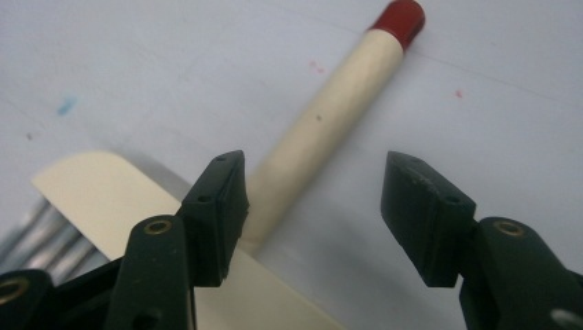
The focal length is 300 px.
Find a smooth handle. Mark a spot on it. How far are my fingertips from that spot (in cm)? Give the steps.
Where the fingertips would meet: pixel (314, 182), depth ≈ 11.2 cm
Smooth handle: pixel (327, 124), depth ≈ 13.3 cm
Forward = object depth - fingertip depth = 13.3 - 11.2 = 2.1 cm
Right of the fingertips ≈ 0.8 cm
Down from the fingertips ≈ -2.4 cm
Distance = √(forward² + right² + down²) = √(2.1² + 0.8² + (-2.4)²) = 3.3 cm
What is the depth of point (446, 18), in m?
0.171
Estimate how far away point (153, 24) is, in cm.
18.5
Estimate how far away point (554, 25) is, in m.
0.163
